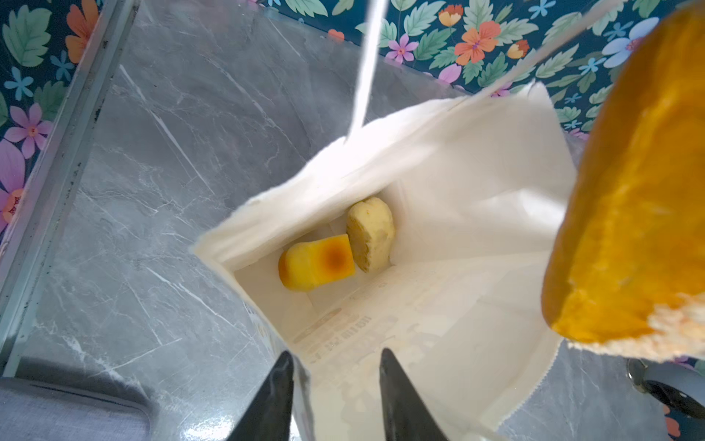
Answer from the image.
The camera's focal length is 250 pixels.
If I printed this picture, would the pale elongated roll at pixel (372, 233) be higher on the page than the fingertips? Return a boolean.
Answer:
True.
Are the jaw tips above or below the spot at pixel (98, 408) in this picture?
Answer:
The jaw tips appear above the spot at pixel (98, 408) in the picture.
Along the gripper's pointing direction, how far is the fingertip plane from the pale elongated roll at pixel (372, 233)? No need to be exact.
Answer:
7 inches in the pointing direction.
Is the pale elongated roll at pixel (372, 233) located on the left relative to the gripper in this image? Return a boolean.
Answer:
False
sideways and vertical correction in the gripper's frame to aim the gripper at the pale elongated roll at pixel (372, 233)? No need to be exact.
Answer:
Go 2 inches to the right and 2 inches down.
